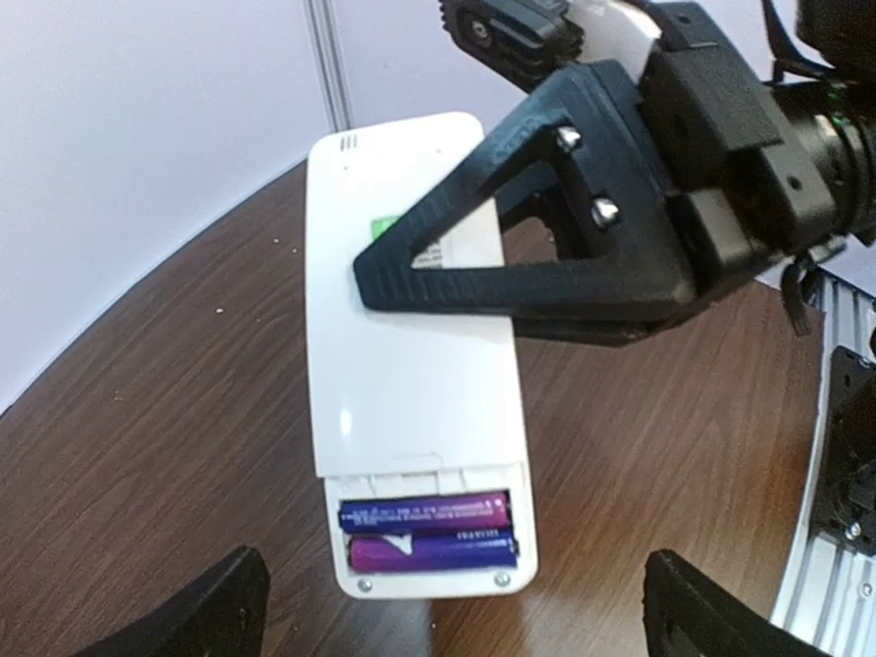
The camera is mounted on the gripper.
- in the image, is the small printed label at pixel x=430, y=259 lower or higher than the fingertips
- The small printed label at pixel x=430, y=259 is higher in the image.
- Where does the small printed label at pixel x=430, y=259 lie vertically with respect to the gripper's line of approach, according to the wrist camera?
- Jog 58mm up.
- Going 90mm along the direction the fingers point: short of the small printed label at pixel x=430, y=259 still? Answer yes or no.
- No
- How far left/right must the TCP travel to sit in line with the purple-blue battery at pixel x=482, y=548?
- For the purple-blue battery at pixel x=482, y=548: 7mm to the right.
